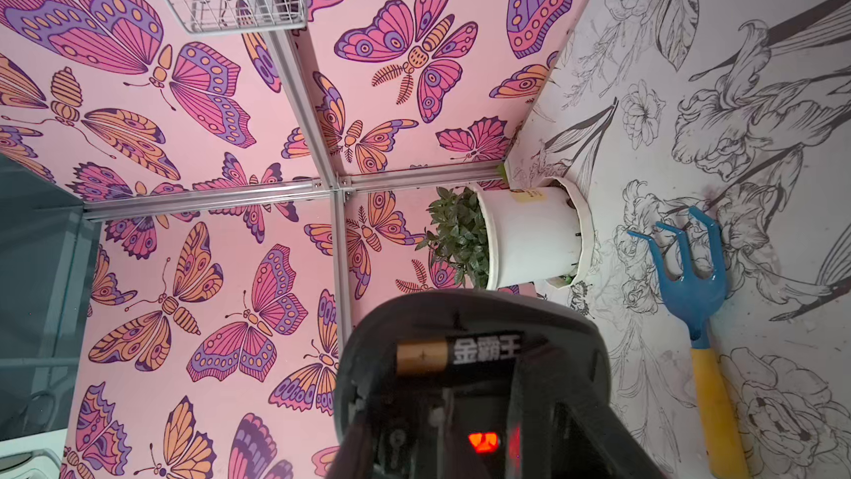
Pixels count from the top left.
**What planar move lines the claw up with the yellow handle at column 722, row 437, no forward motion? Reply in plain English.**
The gripper is lined up with the yellow handle at column 722, row 437 once it moves 269 millimetres to the right and 181 millimetres down.

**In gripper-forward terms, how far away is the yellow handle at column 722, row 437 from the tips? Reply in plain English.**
To be level with the yellow handle at column 722, row 437, the gripper must still advance 124 millimetres.

